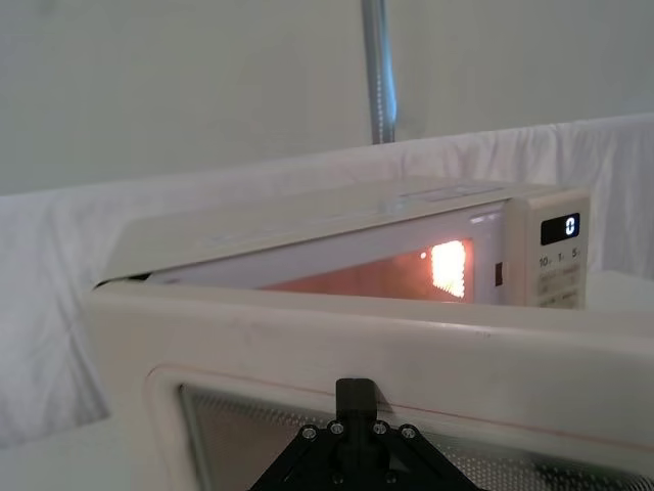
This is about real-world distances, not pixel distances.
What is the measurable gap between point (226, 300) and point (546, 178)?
2.646 ft

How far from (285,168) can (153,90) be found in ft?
1.20

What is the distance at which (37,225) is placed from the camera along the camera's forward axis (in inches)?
21.03

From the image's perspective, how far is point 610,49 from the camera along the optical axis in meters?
1.12

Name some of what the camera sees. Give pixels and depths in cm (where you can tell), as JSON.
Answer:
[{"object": "dark window", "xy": [255, 435]}, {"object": "cream door", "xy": [429, 353], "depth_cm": 16.3}]

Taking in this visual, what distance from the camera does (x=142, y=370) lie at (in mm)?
223

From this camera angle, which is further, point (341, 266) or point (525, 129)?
point (525, 129)

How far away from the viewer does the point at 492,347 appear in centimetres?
15.6

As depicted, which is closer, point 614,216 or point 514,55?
point 614,216

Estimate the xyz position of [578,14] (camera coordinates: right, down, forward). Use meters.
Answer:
(0.661, -0.615, 1.066)

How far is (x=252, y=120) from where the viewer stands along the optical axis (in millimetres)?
856

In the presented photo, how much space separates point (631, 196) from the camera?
912 mm

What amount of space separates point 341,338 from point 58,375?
0.58m

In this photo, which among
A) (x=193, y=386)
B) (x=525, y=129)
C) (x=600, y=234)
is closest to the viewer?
(x=193, y=386)

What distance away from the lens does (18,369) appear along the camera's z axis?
1.830 feet

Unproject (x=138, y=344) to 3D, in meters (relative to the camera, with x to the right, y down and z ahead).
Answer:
(-0.104, 0.053, 0.219)

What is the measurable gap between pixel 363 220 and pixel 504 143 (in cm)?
55.4

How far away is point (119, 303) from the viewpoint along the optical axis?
22.1cm
